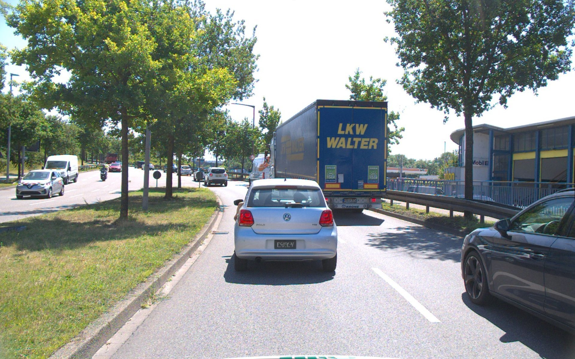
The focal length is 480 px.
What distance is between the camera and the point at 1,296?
542 cm

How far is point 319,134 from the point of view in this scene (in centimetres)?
1683

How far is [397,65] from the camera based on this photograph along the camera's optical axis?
15755mm

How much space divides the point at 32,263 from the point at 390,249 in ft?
22.0

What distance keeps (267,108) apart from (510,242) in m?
46.0

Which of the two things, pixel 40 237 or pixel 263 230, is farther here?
pixel 40 237

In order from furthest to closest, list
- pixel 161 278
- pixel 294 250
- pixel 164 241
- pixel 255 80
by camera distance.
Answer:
pixel 255 80 → pixel 164 241 → pixel 294 250 → pixel 161 278

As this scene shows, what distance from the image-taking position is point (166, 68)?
487 inches

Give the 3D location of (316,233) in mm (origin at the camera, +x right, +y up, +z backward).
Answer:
(365, -827, -7327)

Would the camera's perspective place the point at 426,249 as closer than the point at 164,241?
No

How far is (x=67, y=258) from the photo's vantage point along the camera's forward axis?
816 cm

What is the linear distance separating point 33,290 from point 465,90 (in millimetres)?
12061

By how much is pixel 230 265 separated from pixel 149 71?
5902mm

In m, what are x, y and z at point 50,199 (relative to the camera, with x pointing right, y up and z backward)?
(-13.74, -1.24, -27.47)

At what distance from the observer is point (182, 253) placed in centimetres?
860

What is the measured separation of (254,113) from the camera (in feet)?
188

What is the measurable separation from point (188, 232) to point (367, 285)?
218 inches

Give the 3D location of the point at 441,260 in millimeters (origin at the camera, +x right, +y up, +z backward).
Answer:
(2723, -1451, -8824)

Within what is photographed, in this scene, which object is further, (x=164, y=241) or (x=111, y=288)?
(x=164, y=241)

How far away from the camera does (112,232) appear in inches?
460

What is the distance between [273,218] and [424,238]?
5.93 meters

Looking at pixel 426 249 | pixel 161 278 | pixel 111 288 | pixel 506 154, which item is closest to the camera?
pixel 111 288

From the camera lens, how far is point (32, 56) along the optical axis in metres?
12.2
